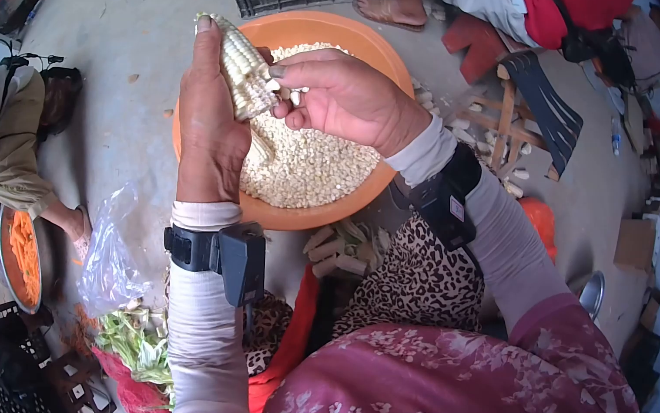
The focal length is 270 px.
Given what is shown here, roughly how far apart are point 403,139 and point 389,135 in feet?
0.039

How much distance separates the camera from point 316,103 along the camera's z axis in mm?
233

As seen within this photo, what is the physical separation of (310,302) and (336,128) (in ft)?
1.032

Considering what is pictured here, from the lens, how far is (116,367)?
62.1 cm

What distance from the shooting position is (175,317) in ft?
0.666

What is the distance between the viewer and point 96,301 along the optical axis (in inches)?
21.32

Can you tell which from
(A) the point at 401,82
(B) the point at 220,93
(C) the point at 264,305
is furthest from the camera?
(A) the point at 401,82

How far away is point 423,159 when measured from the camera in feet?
0.702

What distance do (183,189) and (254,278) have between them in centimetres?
9.0

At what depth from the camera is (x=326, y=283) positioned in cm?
64.3

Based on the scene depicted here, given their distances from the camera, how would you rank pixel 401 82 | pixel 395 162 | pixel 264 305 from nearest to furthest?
pixel 395 162 → pixel 264 305 → pixel 401 82

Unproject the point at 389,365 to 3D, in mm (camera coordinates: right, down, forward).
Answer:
(62, 155, 227)

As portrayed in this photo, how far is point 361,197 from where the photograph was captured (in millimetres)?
556

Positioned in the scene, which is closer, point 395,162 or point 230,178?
point 230,178

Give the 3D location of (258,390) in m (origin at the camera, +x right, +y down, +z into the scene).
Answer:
(-0.092, 0.250, 0.291)

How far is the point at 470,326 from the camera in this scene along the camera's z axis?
1.116 feet

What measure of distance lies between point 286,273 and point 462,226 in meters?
0.579

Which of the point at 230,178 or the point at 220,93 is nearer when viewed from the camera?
the point at 220,93

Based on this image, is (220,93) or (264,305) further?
(264,305)

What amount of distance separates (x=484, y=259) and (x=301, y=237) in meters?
0.519

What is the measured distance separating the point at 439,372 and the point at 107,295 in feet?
2.747

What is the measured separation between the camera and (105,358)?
0.659 m

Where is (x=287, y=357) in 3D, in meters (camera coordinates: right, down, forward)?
(-0.055, 0.203, 0.315)
